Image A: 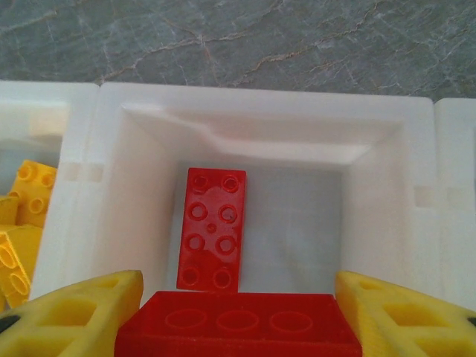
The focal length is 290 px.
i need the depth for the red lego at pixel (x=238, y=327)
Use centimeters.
7.1 cm

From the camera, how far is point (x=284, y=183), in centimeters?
17.2 cm

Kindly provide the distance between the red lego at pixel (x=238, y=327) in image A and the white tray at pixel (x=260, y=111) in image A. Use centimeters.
7.0 cm

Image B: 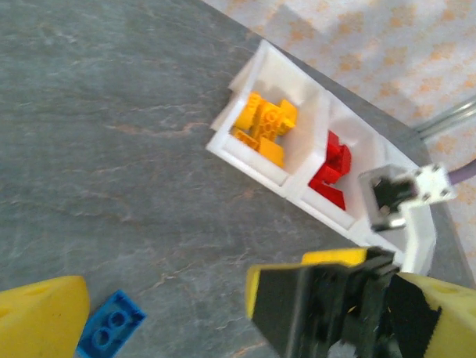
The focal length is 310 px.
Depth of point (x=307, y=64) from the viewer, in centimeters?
63.8 cm

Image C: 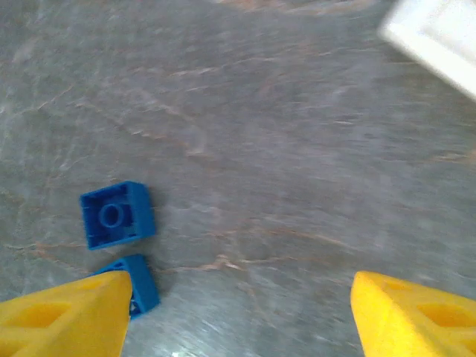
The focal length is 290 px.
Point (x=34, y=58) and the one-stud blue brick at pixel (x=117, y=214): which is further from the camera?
point (x=34, y=58)

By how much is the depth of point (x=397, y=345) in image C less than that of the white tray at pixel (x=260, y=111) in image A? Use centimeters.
3.7 cm

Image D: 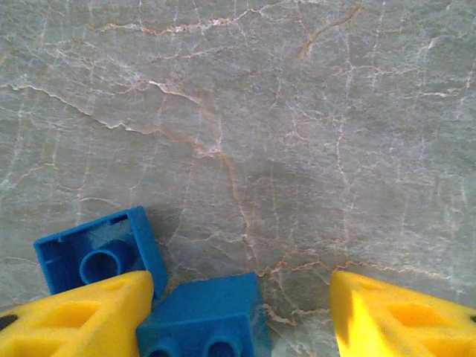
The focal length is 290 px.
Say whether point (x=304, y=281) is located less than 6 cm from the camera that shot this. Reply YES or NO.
NO

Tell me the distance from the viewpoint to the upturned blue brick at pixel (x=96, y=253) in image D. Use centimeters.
10.1 cm

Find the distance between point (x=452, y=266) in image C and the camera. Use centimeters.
14.8 cm

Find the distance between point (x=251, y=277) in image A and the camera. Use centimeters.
16.4 cm

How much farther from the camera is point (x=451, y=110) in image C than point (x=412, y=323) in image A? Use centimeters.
9.6 cm

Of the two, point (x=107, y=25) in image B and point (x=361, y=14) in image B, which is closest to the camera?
point (x=107, y=25) in image B

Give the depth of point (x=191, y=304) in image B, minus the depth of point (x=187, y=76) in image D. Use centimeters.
17.6 cm

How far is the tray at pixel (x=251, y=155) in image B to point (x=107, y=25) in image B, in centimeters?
24.6 cm

